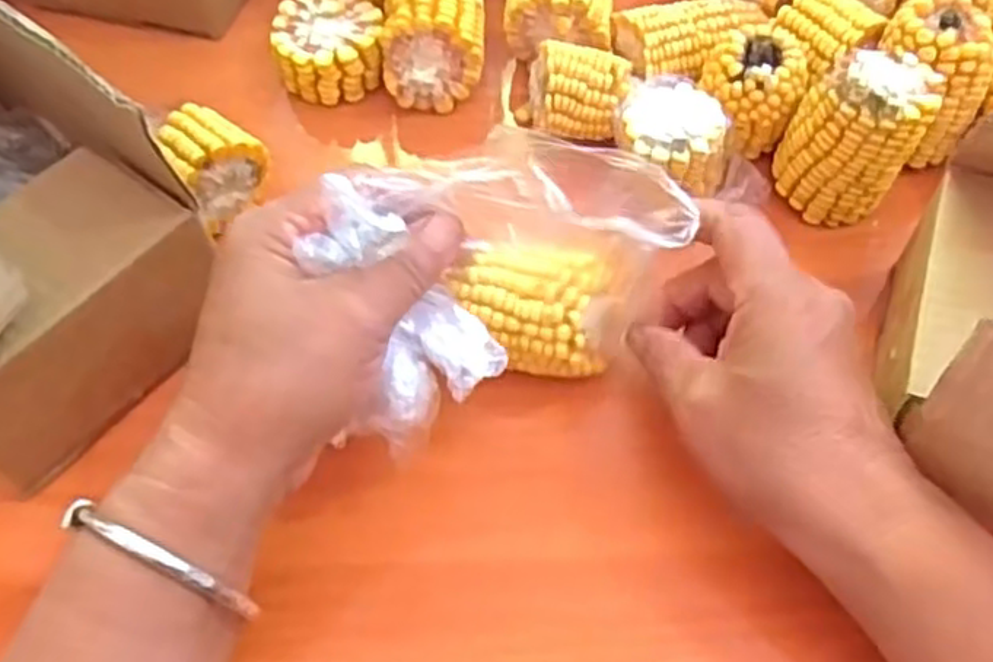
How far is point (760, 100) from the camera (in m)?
0.41
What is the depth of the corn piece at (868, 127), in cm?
41.4
